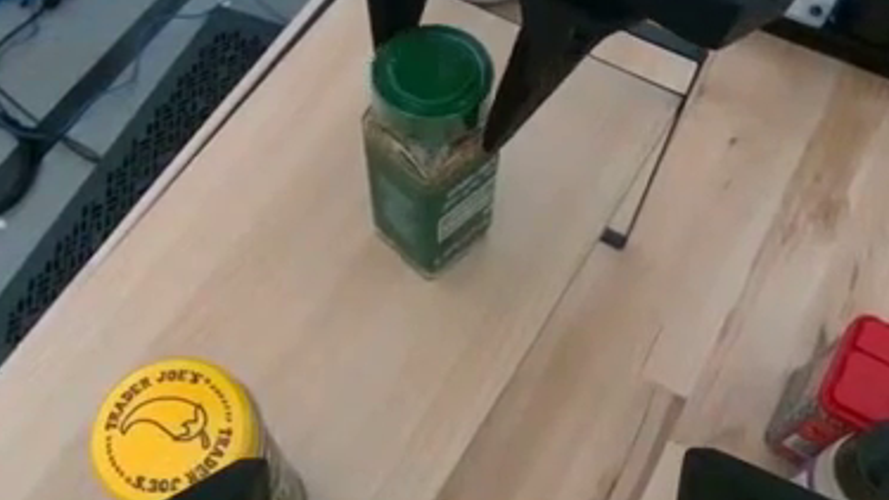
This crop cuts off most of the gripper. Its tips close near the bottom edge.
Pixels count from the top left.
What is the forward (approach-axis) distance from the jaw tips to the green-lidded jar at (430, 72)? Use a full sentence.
Only counting the approach direction, the green-lidded jar at (430, 72) is forward of the fingertip plane by 8 inches.
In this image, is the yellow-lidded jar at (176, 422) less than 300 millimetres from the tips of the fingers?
yes
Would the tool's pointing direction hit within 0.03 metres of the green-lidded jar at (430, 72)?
no
